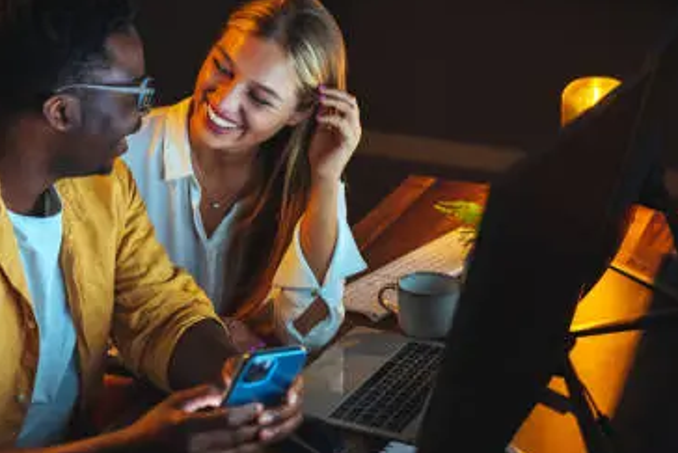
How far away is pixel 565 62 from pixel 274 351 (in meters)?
3.84

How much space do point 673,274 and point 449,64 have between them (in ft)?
10.1

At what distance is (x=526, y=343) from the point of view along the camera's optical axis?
126 cm

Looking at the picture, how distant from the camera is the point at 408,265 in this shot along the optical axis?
7.59ft

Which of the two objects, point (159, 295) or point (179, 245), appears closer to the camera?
point (159, 295)

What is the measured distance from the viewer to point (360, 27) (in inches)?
210

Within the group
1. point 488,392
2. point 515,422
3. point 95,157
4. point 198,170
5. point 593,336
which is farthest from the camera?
point 198,170

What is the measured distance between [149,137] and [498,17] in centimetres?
299

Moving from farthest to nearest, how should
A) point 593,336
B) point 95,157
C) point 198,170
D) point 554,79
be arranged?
point 554,79 > point 198,170 > point 593,336 > point 95,157

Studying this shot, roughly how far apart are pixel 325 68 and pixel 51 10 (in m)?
0.78

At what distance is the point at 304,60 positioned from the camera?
2.30 metres

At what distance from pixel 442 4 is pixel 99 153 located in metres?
3.66

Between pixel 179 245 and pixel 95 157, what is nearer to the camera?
pixel 95 157

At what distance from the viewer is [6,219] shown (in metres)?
1.64

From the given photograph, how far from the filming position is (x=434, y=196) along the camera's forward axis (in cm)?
272

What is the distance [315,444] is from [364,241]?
2.83ft

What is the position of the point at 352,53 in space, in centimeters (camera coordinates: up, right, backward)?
(68, 5, -538)

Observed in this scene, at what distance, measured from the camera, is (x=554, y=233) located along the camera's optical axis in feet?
3.79

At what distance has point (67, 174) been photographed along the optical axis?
5.62ft

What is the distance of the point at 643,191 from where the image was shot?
73.5 inches

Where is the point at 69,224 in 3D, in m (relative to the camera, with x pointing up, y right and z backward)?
(0.00, -0.35, -1.81)

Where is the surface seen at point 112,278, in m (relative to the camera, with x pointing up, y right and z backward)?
(-0.07, -0.31, -1.89)

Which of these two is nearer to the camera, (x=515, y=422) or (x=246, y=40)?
(x=515, y=422)
